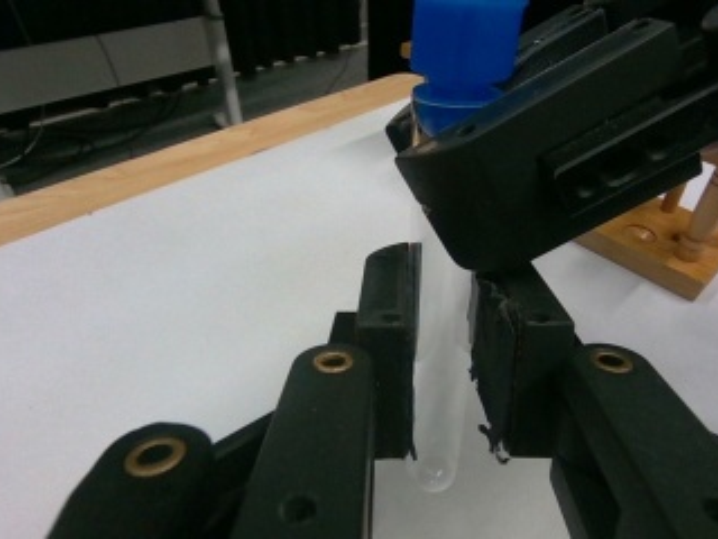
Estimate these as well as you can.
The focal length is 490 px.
The camera sees the point at (77, 90) at a depth of 59.9 inches.
As the crow flies, the point at (77, 90) to the tube at (438, 414) is 69.0 inches.
Comparing the tube at (438, 414) with the point at (265, 23), the nearer to the camera is the tube at (438, 414).
